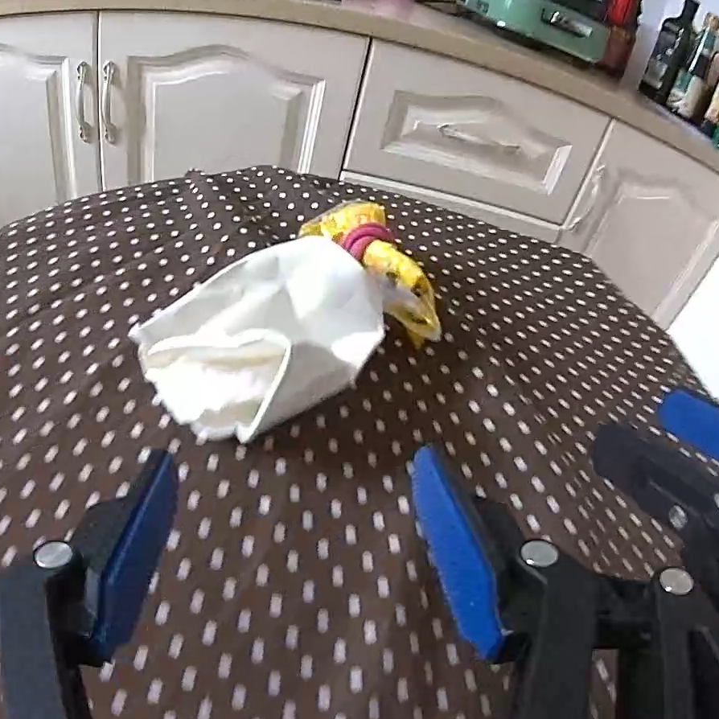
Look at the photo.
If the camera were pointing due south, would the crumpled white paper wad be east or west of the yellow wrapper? east
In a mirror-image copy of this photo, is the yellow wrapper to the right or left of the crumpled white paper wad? left
